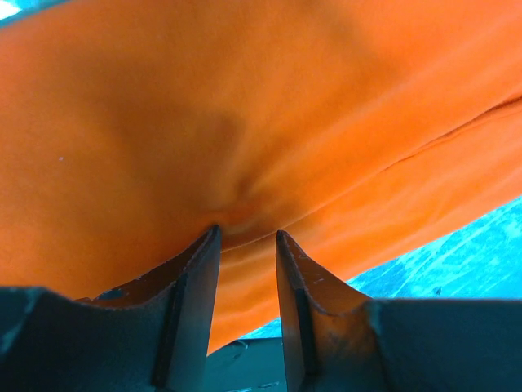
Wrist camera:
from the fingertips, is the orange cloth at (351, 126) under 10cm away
yes
